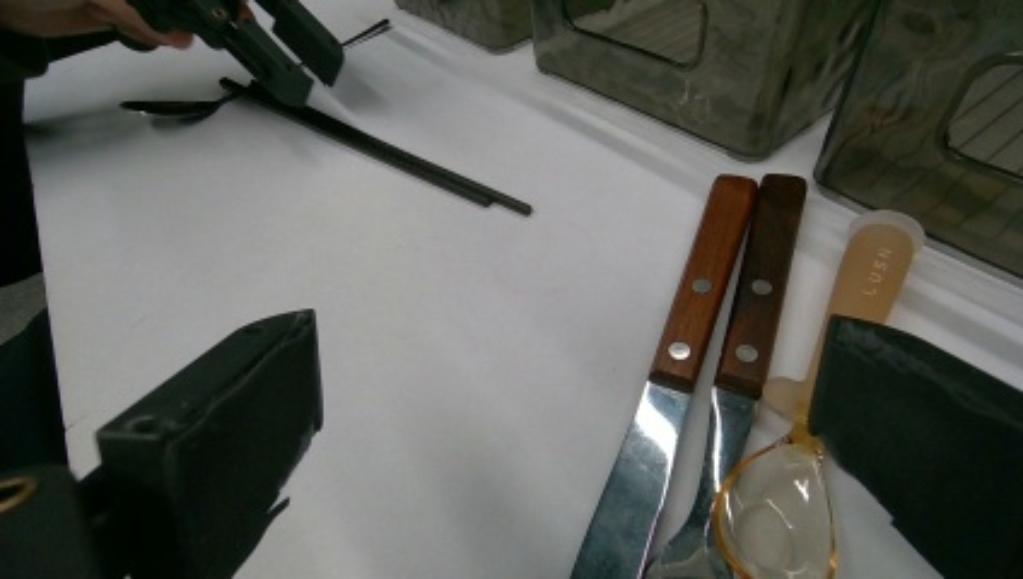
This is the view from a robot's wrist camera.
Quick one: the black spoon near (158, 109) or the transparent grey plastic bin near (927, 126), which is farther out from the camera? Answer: I think the black spoon.
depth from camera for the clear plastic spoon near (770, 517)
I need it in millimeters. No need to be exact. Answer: Somewhere near 122 mm.
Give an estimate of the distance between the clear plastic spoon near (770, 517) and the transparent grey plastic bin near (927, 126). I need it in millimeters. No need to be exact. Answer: Around 128 mm, point to point.
